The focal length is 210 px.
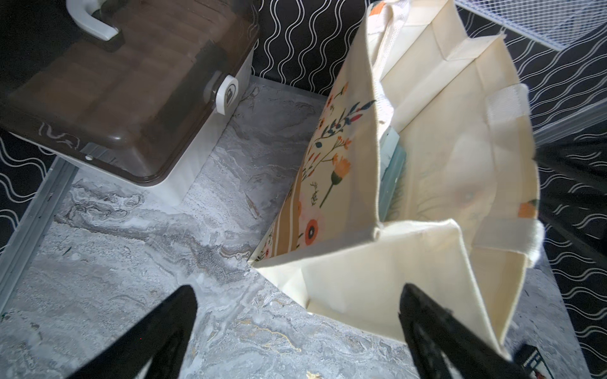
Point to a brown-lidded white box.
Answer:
[115,99]

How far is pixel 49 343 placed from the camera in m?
0.28

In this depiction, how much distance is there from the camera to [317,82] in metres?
0.56

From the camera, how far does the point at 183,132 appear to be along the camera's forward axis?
267mm

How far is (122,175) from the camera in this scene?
0.23m

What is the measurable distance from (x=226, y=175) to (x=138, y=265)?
192mm

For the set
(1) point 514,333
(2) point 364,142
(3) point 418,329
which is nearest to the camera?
(3) point 418,329

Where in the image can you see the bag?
(426, 137)

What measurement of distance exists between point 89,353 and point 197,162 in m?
0.28

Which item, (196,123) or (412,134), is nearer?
(196,123)

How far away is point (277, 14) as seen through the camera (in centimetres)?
42.9

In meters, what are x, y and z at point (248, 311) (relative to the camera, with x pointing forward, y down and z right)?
(0.348, 0.204, -0.083)

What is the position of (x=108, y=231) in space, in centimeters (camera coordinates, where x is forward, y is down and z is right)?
(33.3, 7.7, -30.0)

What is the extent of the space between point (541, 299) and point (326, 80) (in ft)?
2.45

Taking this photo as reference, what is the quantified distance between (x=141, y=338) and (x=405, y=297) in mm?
92

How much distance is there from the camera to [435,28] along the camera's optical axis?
27.4 cm

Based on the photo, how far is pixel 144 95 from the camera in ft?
0.69

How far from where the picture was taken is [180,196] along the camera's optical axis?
13.80 inches

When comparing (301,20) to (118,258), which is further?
(301,20)
